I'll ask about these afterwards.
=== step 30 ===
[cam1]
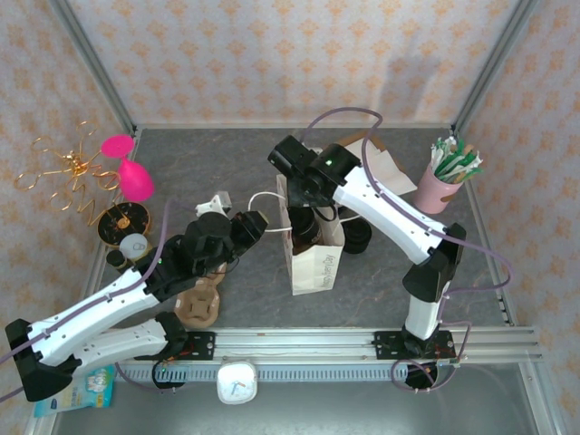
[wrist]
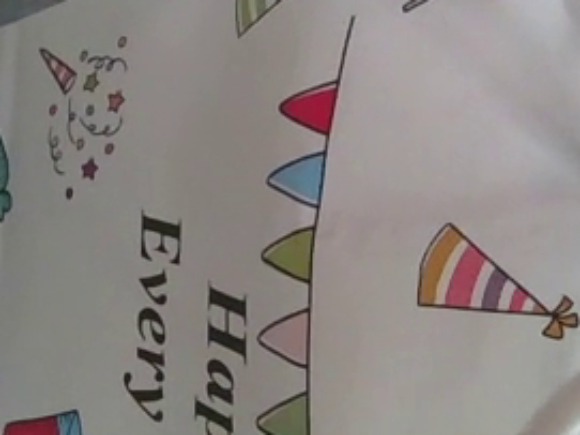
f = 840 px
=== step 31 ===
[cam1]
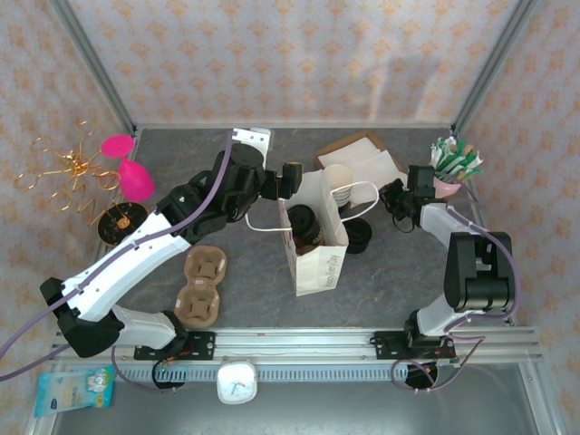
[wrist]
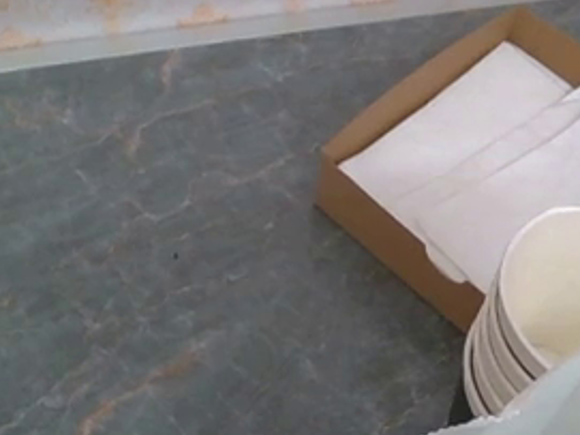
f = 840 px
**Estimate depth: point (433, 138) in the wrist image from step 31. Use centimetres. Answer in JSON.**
{"answer_cm": 56.5}

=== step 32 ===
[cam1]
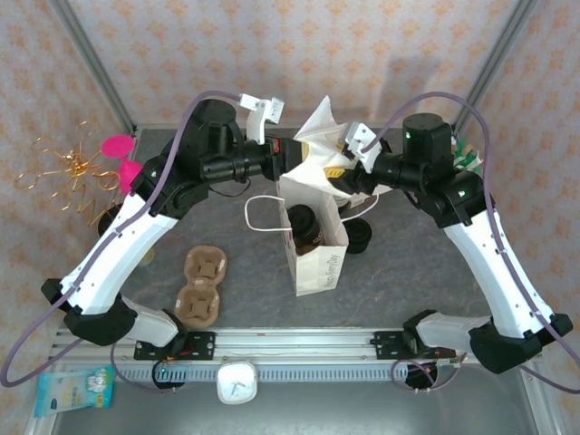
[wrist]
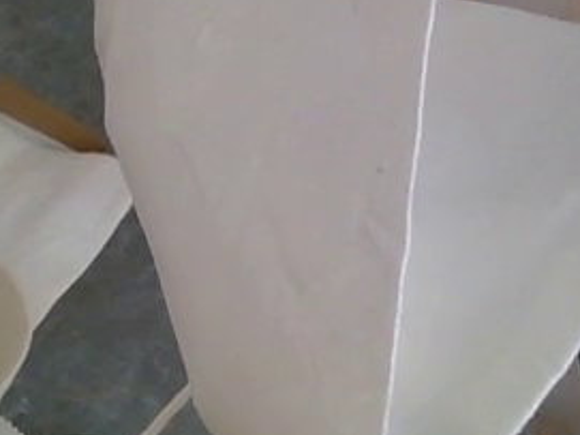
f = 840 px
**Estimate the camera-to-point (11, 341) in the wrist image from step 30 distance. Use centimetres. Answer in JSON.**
{"answer_cm": 22.4}

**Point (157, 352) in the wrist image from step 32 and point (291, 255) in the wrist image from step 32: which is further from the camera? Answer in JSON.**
{"answer": "point (157, 352) in the wrist image from step 32"}

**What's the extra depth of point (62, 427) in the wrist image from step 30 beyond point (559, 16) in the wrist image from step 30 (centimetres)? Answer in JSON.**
{"answer_cm": 7.1}

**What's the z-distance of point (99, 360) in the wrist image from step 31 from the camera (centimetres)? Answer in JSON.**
{"answer_cm": 48.5}

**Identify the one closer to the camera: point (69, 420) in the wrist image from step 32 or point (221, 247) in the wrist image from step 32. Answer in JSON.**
{"answer": "point (221, 247) in the wrist image from step 32"}

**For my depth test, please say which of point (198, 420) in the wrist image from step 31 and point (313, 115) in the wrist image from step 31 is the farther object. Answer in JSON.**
{"answer": "point (313, 115) in the wrist image from step 31"}

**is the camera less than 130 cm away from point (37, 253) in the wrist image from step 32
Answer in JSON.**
{"answer": true}

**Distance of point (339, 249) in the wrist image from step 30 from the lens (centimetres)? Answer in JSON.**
{"answer_cm": 15.8}

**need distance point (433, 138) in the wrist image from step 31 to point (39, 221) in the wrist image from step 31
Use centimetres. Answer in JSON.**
{"answer_cm": 25.8}

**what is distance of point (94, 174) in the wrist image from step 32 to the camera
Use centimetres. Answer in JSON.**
{"answer_cm": 60.4}

